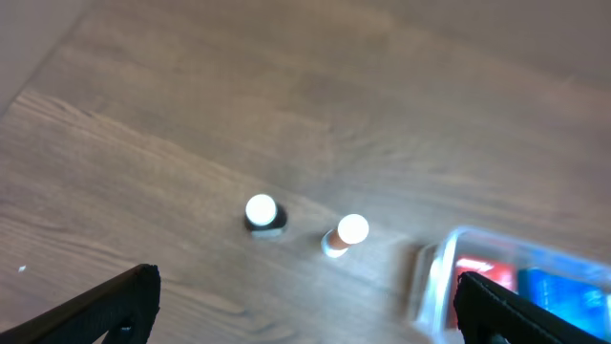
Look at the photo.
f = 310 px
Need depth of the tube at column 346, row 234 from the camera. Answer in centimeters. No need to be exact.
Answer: about 29cm
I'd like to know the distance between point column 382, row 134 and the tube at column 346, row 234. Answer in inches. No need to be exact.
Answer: about 9in
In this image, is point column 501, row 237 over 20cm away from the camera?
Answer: yes
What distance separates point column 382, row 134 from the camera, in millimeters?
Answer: about 475mm
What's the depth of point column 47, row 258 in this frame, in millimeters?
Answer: about 399mm
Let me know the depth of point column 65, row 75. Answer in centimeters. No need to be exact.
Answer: about 49cm
